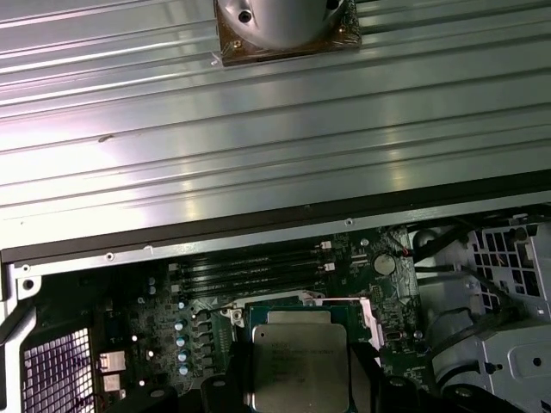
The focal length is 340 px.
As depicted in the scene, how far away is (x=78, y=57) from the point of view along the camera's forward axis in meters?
0.40

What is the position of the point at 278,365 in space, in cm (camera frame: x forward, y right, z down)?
(14.9, 0.2, 6.8)

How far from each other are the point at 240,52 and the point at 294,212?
26.5cm

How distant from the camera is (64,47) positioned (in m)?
0.40

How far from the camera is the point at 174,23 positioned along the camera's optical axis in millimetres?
399

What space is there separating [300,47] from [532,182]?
276mm

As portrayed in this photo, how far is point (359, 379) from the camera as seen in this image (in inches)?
5.13

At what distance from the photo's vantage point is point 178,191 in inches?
14.87

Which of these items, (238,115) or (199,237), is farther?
(238,115)

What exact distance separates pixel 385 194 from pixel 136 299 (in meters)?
0.27

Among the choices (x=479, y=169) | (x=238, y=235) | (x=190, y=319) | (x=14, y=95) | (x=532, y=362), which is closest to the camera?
(x=238, y=235)

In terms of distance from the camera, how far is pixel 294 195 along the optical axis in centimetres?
37.3

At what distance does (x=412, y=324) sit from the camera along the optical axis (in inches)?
12.84

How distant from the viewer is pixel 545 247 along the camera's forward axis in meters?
0.25

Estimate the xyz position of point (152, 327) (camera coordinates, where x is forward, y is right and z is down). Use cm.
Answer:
(33.4, -11.9, 11.4)

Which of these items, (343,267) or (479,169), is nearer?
(343,267)

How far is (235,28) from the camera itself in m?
0.38

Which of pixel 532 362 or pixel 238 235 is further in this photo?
pixel 532 362

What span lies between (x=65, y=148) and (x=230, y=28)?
0.765 ft

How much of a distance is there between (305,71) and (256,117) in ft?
0.25

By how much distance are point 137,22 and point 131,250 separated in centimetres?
33.2

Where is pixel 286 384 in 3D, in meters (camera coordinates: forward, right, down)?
(0.146, 0.005, 0.074)

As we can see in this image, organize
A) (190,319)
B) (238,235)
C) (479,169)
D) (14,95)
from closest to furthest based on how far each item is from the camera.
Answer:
1. (238,235)
2. (190,319)
3. (479,169)
4. (14,95)
